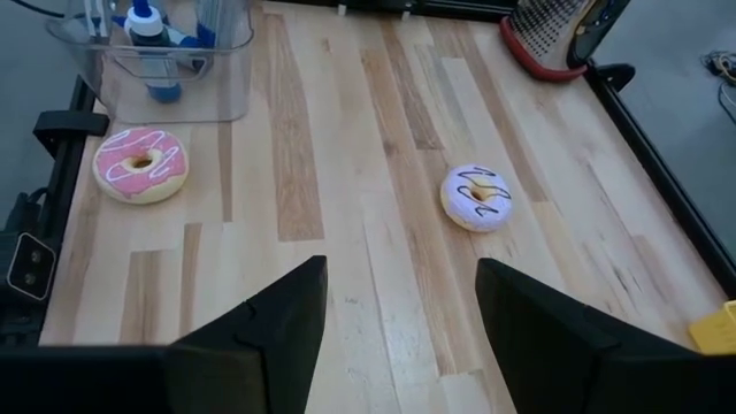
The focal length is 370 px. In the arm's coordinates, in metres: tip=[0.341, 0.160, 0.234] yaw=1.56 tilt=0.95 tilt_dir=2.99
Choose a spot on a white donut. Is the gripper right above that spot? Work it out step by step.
White donut: at (474, 191)
Spot straight below the gripper: (323, 387)
Offset right in the image ≈ 0.158 m
Offset up in the image ≈ 0.209 m
Image right, in the arm's axes = (cos(yaw), sin(yaw)) = (cos(1.56), sin(1.56)) = (0.011, 1.000)
Image up, in the arm's axes = (-sin(yaw), cos(yaw)) = (-1.000, 0.011)
Move = offset right × image right + offset up × image up = 0.158 × (0.011, 1.000) + 0.209 × (-1.000, 0.011) = (-0.207, 0.160) m
Target = tip + move = (0.341, 0.160) + (-0.207, 0.160) = (0.134, 0.320) m
Distance to move = √((-0.207)² + 0.160²) = 0.262 m
Lined up (within 0.02 m)? 0.262 ≥ 0.02, so no
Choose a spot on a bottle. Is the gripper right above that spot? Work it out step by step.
Bottle: at (150, 35)
Spot straight below the gripper: (323, 387)
Offset right in the image ≈ -0.199 m
Offset up in the image ≈ 0.294 m
Image right, in the arm's axes = (cos(yaw), sin(yaw)) = (cos(1.56), sin(1.56)) = (0.011, 1.000)
Image up, in the arm's axes = (-sin(yaw), cos(yaw)) = (-1.000, 0.011)
Move = offset right × image right + offset up × image up = -0.199 × (0.011, 1.000) + 0.294 × (-1.000, 0.011) = (-0.296, -0.196) m
Target = tip + move = (0.341, 0.160) + (-0.296, -0.196) = (0.045, -0.036) m
Distance to move = √((-0.296)² + (-0.196)²) = 0.355 m
Lined up (within 0.02 m)? 0.355 ≥ 0.02, so no
